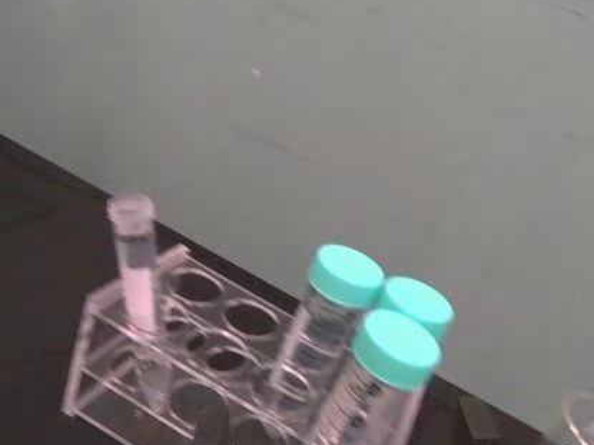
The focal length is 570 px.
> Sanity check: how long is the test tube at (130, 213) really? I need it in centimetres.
6.4 centimetres.
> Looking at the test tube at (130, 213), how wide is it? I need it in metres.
0.015 metres.
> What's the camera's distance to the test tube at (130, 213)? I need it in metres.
0.242 metres.
